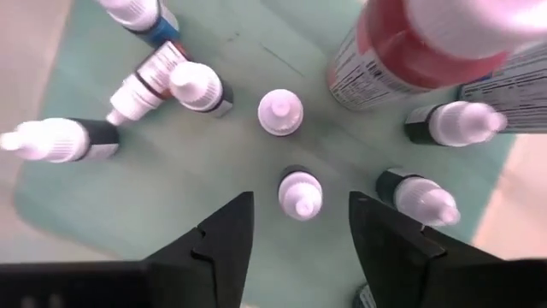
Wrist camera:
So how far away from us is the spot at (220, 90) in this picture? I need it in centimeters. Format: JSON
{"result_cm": 11.6}

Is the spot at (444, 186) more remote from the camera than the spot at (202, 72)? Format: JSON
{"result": true}

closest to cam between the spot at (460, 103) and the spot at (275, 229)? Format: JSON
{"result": "spot at (460, 103)"}

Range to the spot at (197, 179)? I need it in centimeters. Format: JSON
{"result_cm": 14.5}

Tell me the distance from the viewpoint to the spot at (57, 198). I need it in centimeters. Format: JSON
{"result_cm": 14.6}

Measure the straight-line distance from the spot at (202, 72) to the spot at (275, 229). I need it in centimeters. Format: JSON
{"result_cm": 8.7}

